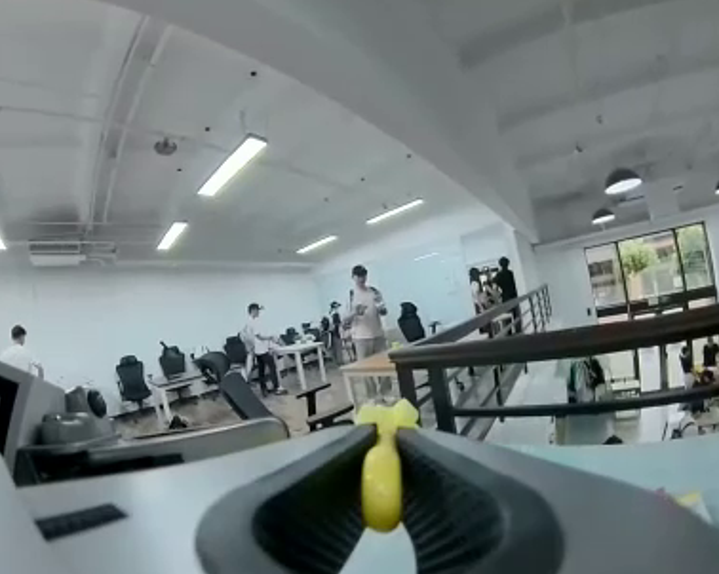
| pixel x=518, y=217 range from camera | 3.71 m |
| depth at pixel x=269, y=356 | 5.12 m |
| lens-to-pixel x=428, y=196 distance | 5.34 m |
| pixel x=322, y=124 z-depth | 3.36 m |
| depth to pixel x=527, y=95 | 2.92 m |
